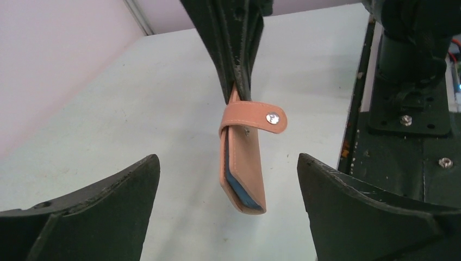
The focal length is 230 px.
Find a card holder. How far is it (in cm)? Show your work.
Location: (250, 116)
Edges: (233, 205), (259, 102)
Size in the image = √((259 − 233)² + (205 − 102)²) = 106 px
Actual size ≈ 7.9 cm
Distance = focal length × actual size ÷ size in the image = 230 × 7.9 ÷ 106 = 17.1 cm
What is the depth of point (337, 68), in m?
0.36
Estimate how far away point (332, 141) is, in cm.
27.4
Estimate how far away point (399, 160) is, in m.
0.23
